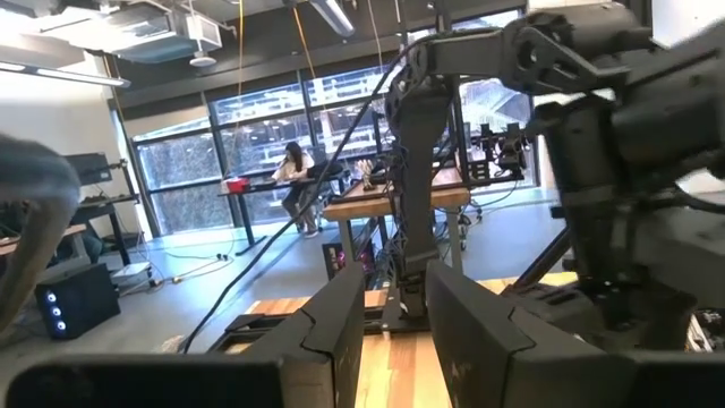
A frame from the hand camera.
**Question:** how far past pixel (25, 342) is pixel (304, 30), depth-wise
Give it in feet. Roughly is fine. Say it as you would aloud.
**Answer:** Four feet

